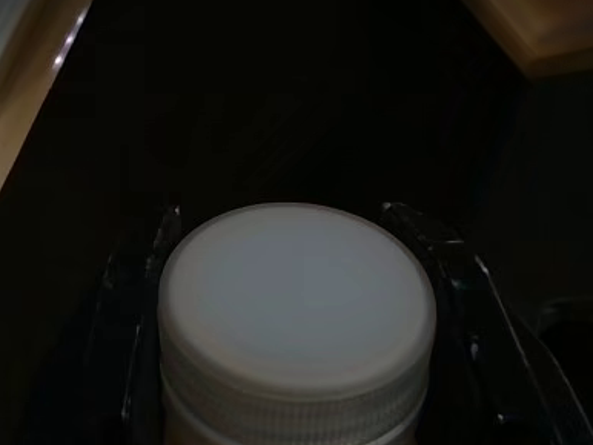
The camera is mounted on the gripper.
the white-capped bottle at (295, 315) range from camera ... 7.3 cm
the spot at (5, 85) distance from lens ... 52.8 cm
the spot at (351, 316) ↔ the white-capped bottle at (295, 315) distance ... 0.6 cm
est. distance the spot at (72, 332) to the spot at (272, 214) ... 2.9 cm
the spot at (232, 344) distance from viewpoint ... 6.9 cm
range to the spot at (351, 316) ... 7.3 cm
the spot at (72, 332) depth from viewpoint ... 7.2 cm
